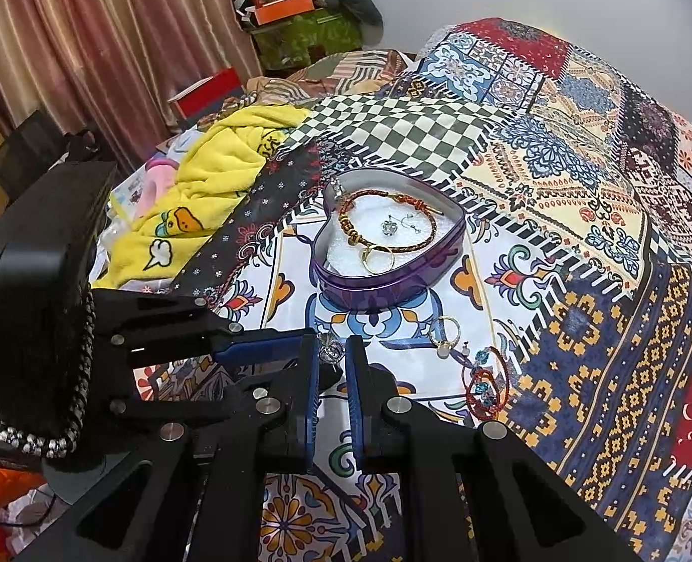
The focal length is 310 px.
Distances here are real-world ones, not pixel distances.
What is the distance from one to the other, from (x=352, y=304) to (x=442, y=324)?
5.7cm

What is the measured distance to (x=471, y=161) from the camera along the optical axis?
23.9 cm

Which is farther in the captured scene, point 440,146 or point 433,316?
point 440,146

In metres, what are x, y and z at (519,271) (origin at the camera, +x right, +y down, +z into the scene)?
(0.122, -0.006, 0.192)

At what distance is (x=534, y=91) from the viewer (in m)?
0.41

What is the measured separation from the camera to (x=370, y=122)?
0.882 feet

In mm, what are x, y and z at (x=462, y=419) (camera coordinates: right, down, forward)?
(65, 76, 150)

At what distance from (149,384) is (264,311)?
12.6 centimetres

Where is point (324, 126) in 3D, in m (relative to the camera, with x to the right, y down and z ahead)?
(-0.026, -0.198, 0.362)

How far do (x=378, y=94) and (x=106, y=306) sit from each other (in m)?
0.49

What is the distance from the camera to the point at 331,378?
0.527ft

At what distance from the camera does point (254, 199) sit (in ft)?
0.95

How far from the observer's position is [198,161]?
441 millimetres

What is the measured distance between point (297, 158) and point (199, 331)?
206mm

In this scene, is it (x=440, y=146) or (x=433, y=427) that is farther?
(x=440, y=146)

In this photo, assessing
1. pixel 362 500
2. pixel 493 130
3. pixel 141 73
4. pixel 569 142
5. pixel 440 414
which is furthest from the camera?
pixel 141 73

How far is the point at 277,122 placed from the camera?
18.04 inches

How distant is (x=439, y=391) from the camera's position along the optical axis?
0.16 meters

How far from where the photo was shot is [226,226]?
28.3 centimetres

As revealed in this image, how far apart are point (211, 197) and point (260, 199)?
0.18 meters

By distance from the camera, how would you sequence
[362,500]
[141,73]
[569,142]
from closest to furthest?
1. [362,500]
2. [569,142]
3. [141,73]

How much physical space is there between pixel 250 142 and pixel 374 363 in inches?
16.35
